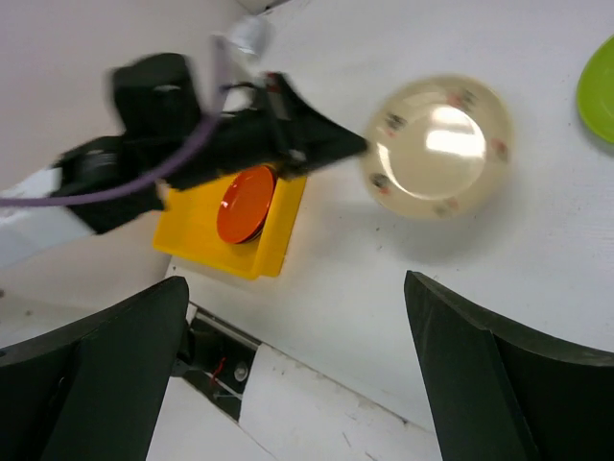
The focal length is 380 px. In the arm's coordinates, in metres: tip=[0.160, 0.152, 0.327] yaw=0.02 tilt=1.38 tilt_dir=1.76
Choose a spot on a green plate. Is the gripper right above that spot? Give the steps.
Green plate: at (596, 86)
Going straight down, the gripper lands at: (517, 355)
Offset right in the picture ≈ 0.131 m
Offset up in the picture ≈ 0.241 m
Picture right, in the arm's axes = (cos(yaw), sin(yaw)) = (cos(0.02), sin(0.02)) = (1.000, 0.020)
Picture up, in the arm's axes = (-sin(yaw), cos(yaw)) = (-0.020, 1.000)
Move = offset right · picture right + offset up · picture up = 0.131 · (1.000, 0.020) + 0.241 · (-0.020, 1.000) = (0.126, 0.244) m
Target = tip + move = (0.160, 0.152) + (0.126, 0.244) = (0.286, 0.396) m
Distance to move = √(0.126² + 0.244²) = 0.275 m
Lined up (within 0.02 m)? 0.275 ≥ 0.02, so no
